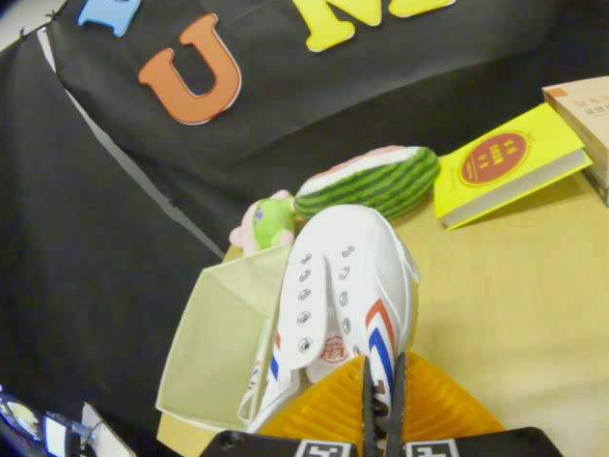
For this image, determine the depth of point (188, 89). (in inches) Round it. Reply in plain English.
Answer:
32 in, roughly.
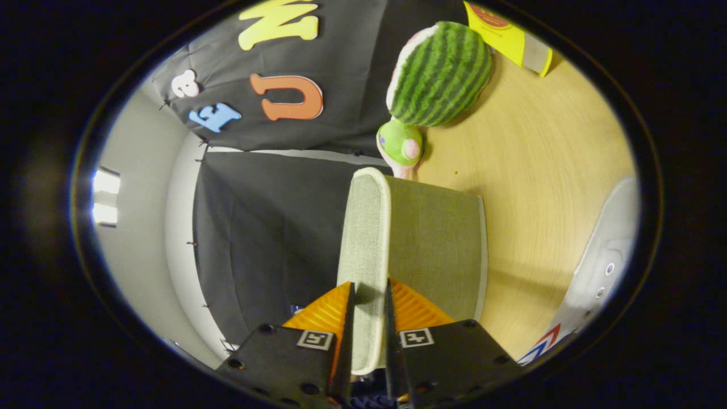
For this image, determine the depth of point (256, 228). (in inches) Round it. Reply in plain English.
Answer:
40 in, roughly.
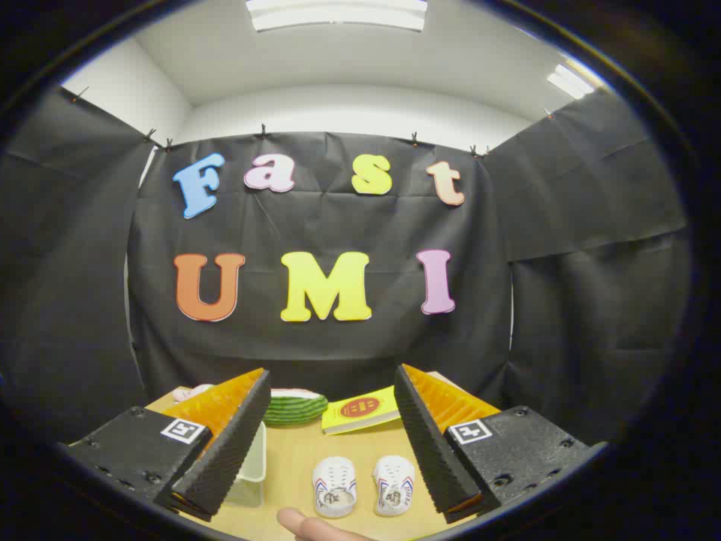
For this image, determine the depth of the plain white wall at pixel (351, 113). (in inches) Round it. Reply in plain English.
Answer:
53 in, roughly.
